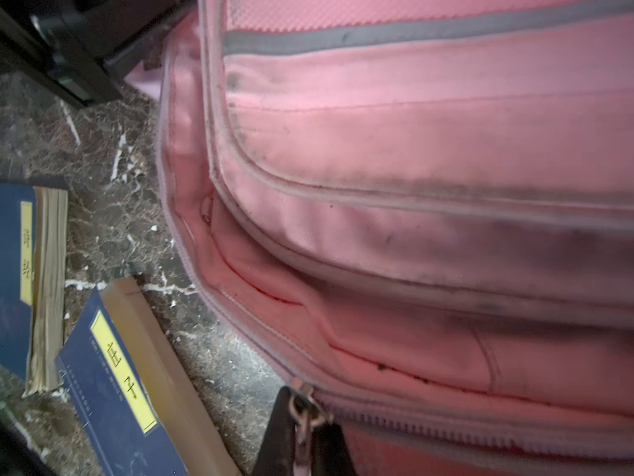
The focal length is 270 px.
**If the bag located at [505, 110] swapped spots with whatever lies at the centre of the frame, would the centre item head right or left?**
Right

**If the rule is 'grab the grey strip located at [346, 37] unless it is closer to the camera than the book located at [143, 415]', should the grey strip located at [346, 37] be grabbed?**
No

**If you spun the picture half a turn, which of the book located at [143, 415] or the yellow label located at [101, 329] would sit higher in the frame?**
The book

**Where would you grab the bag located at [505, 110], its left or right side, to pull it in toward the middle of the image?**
Left

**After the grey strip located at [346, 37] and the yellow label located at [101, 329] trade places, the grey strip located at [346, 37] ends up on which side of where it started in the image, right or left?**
Left

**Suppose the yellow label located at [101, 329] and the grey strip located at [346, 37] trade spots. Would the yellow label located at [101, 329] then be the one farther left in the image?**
No

